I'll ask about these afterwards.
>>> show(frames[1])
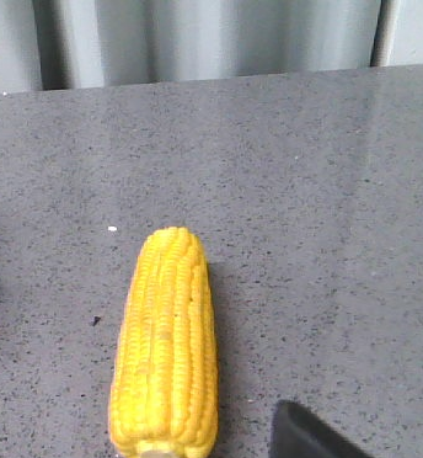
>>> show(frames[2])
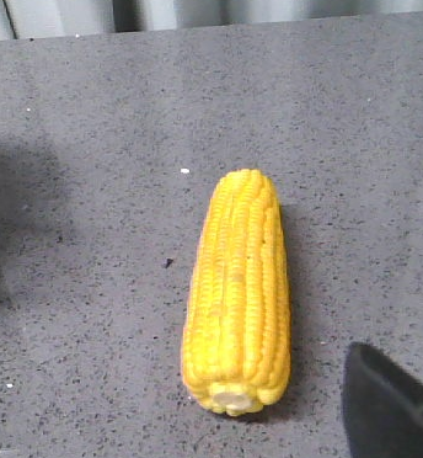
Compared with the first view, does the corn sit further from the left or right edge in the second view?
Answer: left
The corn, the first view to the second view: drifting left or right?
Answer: right
